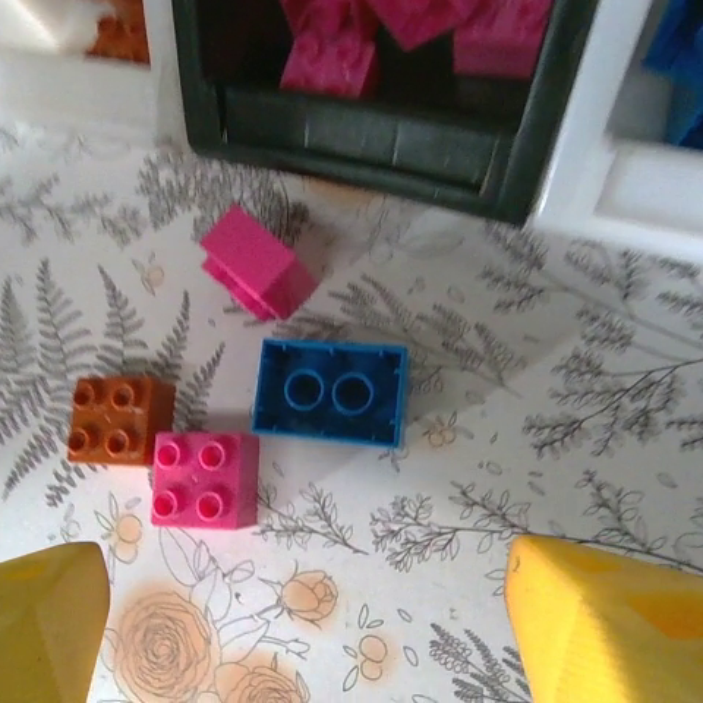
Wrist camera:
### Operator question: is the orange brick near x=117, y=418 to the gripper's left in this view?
Yep

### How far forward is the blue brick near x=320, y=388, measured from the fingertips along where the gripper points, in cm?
9.4

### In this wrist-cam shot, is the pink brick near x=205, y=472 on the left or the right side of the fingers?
left

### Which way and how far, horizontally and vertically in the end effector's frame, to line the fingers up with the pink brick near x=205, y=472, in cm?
left 3.2 and down 4.6

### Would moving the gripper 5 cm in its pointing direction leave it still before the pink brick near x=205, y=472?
Yep

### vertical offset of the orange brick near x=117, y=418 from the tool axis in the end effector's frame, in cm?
down 3.6

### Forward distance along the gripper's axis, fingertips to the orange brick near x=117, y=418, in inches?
4.1

